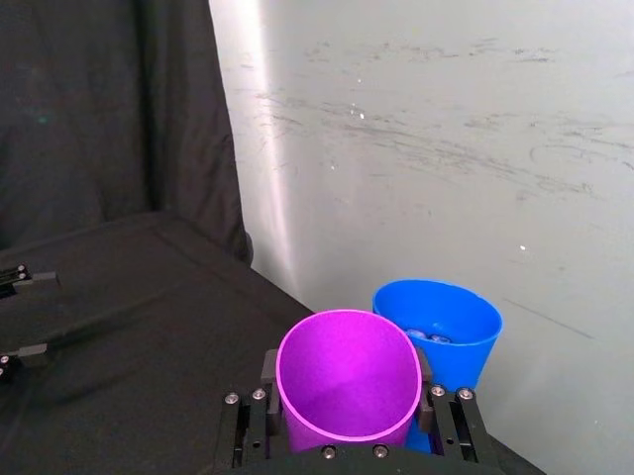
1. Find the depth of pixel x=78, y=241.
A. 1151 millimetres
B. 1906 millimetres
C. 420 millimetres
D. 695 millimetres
D. 695 millimetres
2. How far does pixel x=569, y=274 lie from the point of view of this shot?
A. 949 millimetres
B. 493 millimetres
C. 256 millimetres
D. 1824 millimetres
B. 493 millimetres
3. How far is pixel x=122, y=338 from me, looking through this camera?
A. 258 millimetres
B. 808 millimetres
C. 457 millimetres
C. 457 millimetres
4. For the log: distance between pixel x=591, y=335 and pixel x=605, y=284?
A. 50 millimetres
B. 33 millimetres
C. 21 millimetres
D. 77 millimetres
D. 77 millimetres
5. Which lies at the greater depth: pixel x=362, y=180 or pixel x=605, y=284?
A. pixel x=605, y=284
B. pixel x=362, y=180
B. pixel x=362, y=180
